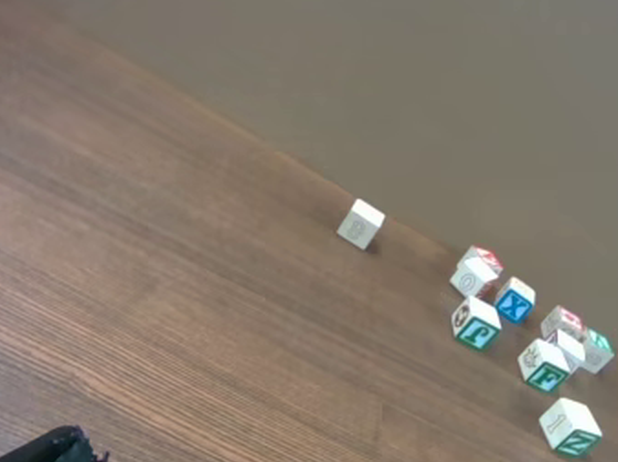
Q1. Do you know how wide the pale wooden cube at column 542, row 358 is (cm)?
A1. ~4.0 centimetres

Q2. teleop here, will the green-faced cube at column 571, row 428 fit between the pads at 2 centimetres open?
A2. no

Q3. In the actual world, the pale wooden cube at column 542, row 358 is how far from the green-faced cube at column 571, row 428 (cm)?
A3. ~7.5 centimetres

